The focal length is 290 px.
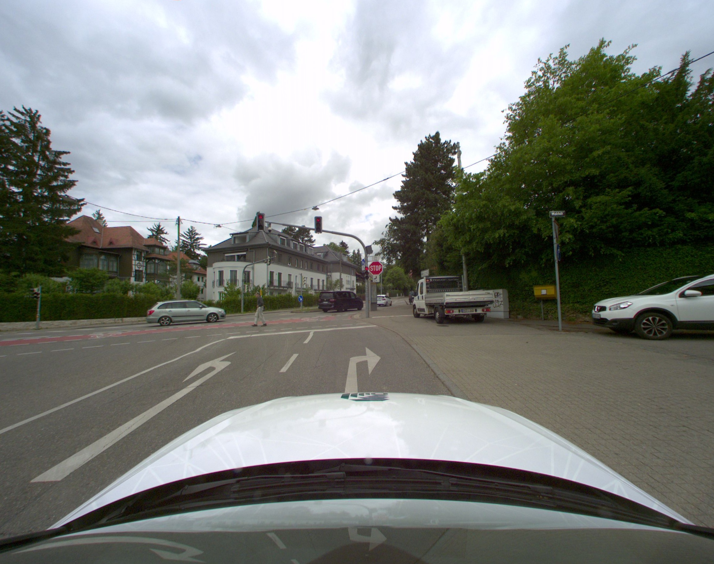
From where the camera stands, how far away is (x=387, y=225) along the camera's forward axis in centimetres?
2887

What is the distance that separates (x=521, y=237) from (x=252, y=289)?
36.6 meters

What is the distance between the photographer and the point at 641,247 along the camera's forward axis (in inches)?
383

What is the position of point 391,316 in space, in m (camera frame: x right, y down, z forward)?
(2.06, 2.06, 17.11)

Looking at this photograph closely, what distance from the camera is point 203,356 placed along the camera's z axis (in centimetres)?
701

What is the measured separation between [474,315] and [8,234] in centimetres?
4422

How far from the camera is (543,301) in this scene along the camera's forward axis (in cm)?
1239

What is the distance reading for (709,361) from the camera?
4.98 meters

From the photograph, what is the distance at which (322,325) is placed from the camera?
44.1ft

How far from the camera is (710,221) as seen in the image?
8574 millimetres

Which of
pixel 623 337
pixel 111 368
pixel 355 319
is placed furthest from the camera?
pixel 355 319

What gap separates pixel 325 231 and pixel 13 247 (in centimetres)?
3599

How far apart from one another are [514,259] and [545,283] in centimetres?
170

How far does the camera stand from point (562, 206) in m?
11.2

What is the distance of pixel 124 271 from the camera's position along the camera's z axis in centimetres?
4818

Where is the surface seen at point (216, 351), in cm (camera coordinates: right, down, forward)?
(-375, 182, 770)

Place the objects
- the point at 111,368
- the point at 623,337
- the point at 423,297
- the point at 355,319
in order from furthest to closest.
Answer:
the point at 355,319
the point at 423,297
the point at 623,337
the point at 111,368

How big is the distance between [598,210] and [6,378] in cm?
1601

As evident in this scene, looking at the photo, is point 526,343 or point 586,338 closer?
point 526,343

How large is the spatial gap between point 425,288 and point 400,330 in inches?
179

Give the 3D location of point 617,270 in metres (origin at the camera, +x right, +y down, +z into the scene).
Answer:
(9.39, -0.42, 10.22)

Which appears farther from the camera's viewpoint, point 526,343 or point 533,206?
point 533,206

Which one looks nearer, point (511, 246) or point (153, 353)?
point (153, 353)
